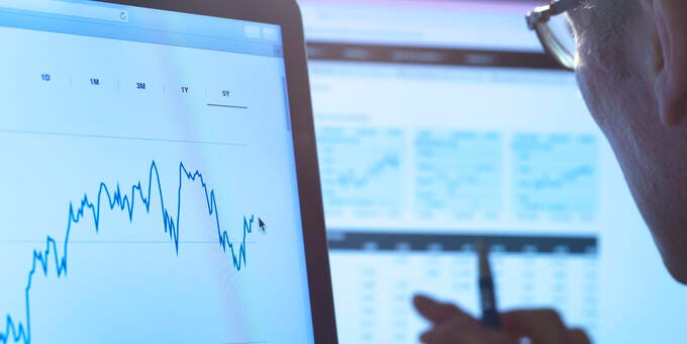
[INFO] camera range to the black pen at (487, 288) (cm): 105.8
